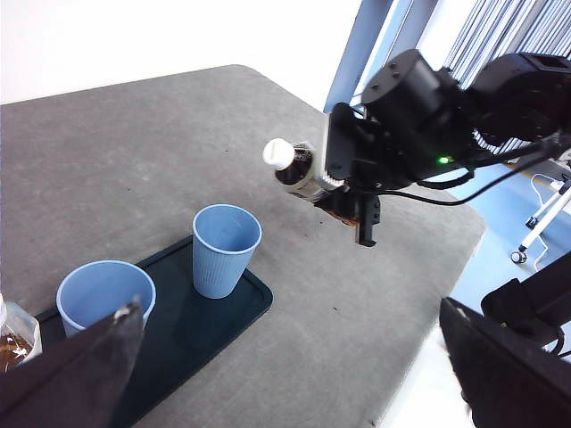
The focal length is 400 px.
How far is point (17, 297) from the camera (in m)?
0.468
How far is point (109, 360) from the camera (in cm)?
10.3
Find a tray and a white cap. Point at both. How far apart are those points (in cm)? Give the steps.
Tray: at (191, 327), depth ≈ 50.4 cm
White cap: at (278, 155), depth ≈ 37.3 cm
Difference across the image ≈ 22.5 cm
Depth difference = 50.4 − 37.3 = 13.1 cm
Distance = √(difference across the image² + depth difference²) = √(22.5² + 13.1²) = 26.0 cm
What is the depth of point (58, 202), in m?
0.591
